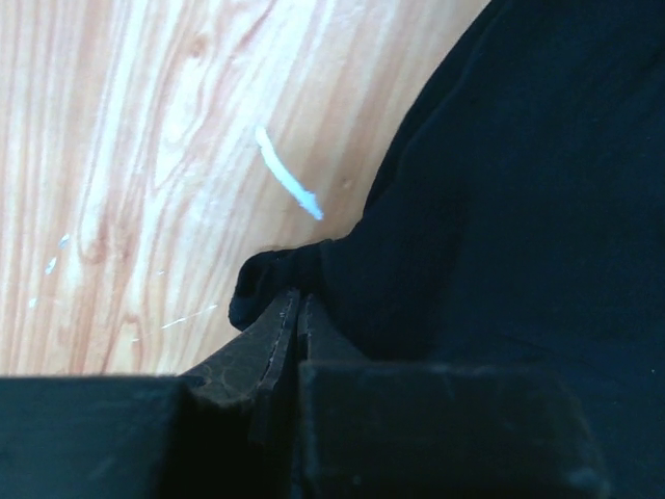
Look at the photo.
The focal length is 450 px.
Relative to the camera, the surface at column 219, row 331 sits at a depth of 0.16 metres.
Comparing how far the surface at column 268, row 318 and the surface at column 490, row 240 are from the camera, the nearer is the surface at column 268, row 318.
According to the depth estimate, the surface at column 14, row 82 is 0.13 metres from the camera.
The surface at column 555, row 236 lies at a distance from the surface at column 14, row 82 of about 0.17 metres.
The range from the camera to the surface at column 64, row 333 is 0.16 metres.
